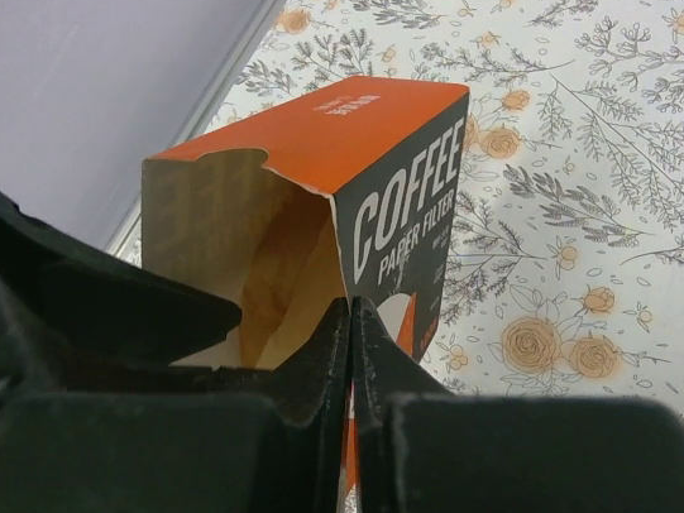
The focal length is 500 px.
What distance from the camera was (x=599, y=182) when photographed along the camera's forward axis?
356mm

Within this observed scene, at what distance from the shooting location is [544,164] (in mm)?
375

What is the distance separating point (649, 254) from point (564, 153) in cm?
9.6

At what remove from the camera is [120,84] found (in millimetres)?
514

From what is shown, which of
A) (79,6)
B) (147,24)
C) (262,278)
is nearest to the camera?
(262,278)

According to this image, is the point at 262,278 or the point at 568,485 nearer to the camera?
the point at 568,485

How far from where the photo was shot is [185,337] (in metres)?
0.17

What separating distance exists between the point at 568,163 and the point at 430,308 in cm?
20.4

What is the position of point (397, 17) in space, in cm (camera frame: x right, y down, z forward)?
(5.3, -22.8, 46.4)

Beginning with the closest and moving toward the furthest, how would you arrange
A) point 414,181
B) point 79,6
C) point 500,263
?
point 414,181 < point 500,263 < point 79,6

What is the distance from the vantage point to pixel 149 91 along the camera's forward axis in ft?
1.78

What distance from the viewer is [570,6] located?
40.1 cm

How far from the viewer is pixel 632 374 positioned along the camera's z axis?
0.32 metres

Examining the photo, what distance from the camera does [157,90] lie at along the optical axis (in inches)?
21.63

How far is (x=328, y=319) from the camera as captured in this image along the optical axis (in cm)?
12.5

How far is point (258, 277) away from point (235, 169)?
5.9 cm

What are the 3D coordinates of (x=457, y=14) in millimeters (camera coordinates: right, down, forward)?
(104, -219, 440)

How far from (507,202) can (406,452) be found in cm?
37.1

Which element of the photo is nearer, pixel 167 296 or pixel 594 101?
pixel 167 296

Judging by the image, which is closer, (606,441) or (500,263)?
(606,441)

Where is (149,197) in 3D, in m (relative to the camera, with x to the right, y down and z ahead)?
(-0.054, -0.016, 0.139)

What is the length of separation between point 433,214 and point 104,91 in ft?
1.45

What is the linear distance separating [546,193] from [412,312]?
212 mm
